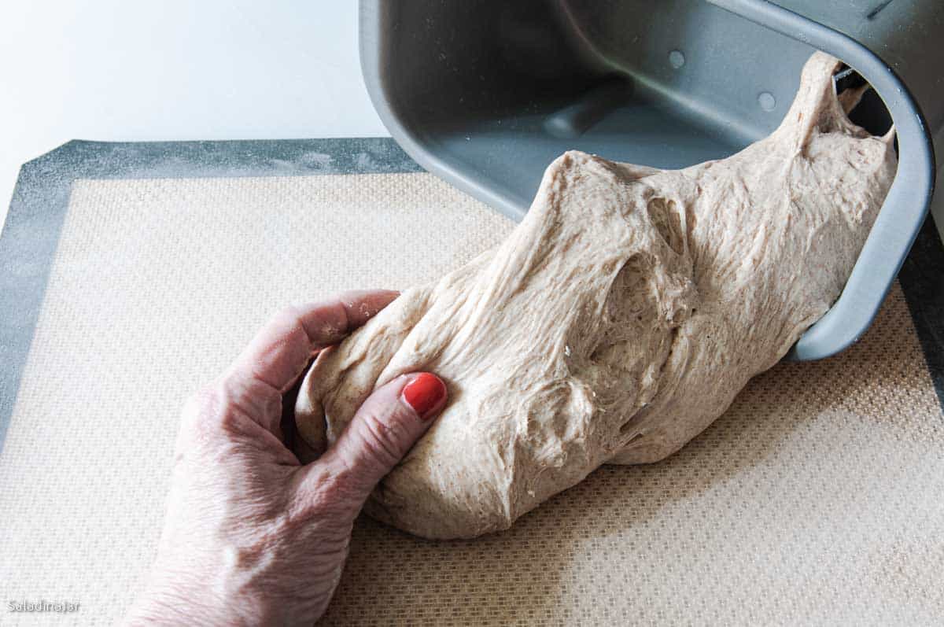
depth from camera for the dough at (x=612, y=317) That's 41.4 cm.
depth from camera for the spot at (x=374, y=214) That's 53.4 cm.
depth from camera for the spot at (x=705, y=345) That's 42.6 cm.
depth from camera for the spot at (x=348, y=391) That's 41.3 cm.
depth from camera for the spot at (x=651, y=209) That's 43.0 cm.
